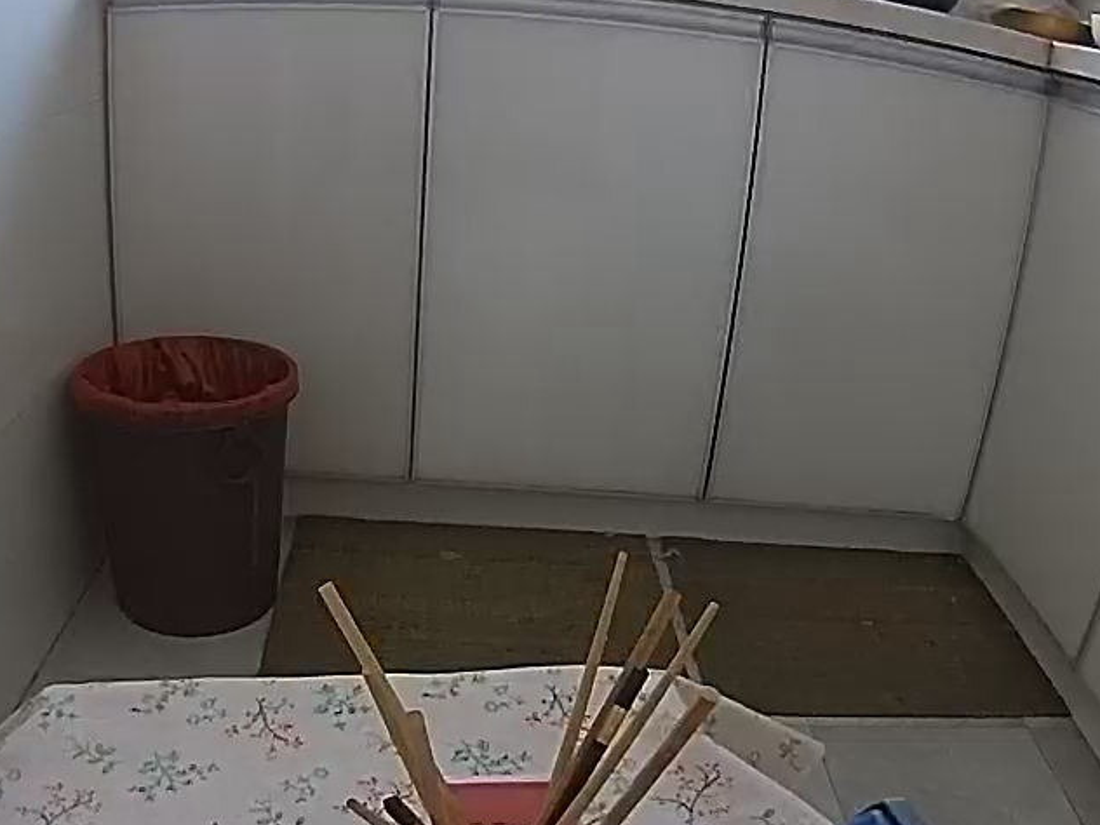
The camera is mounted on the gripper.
Tell me: right or left, which way does the bin at x=181, y=422 have to move to be centred across the width of the photo?
Right
Do you think the bin at x=181, y=422 is narrow enough for the gripper fingers if they open to 0.3 meters?
Yes
